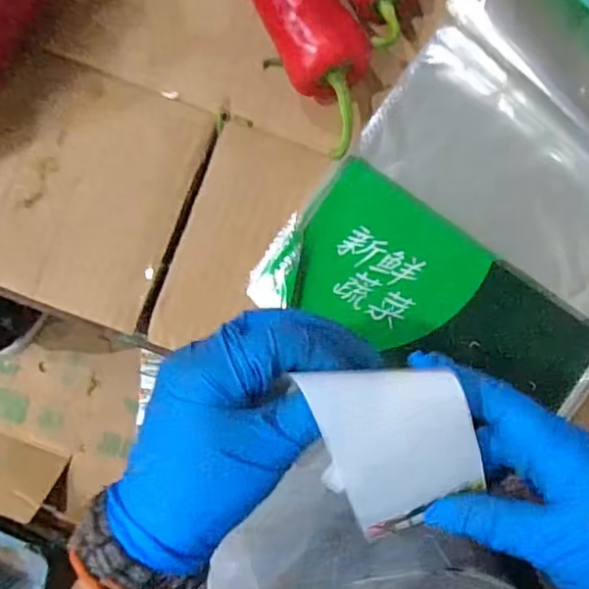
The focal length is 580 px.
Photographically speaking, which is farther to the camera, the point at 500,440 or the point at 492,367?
the point at 492,367

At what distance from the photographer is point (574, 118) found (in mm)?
339

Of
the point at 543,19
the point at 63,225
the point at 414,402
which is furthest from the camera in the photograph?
the point at 63,225

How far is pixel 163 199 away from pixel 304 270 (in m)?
0.10

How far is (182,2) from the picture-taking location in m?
0.39

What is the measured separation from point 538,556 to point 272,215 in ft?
0.80

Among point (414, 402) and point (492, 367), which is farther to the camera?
point (492, 367)

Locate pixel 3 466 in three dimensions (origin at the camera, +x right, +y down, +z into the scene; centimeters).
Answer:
(-57.3, 34.7, 120.0)

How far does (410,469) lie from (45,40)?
0.34 meters

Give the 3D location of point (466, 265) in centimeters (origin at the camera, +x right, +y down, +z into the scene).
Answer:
(10.8, -1.8, 34.8)

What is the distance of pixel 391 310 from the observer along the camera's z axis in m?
0.35

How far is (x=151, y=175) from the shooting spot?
0.38 meters

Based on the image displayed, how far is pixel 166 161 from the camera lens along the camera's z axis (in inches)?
14.85

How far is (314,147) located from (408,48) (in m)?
0.09

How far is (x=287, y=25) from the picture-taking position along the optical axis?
13.03 inches

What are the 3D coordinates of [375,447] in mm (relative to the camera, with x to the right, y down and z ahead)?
(35, 66, 240)

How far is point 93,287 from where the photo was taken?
1.230 feet

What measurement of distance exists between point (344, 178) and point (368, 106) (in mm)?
49

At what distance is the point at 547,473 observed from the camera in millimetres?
242

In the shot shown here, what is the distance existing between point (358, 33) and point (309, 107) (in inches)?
2.07

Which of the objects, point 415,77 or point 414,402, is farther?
point 415,77

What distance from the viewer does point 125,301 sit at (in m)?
0.37

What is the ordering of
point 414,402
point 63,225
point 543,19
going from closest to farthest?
point 414,402, point 543,19, point 63,225
